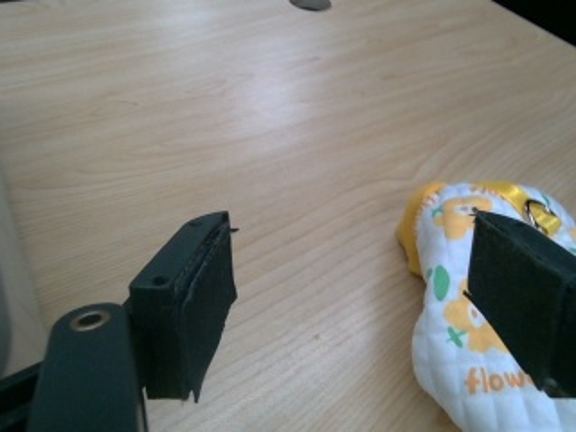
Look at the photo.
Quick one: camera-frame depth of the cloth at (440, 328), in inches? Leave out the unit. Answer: 5.9
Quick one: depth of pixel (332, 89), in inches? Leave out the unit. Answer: 13.2
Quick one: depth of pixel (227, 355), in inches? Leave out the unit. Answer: 7.4
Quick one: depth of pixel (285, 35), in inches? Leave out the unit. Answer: 15.1
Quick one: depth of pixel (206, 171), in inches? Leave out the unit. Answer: 10.3
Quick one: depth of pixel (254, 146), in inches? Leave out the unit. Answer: 11.0
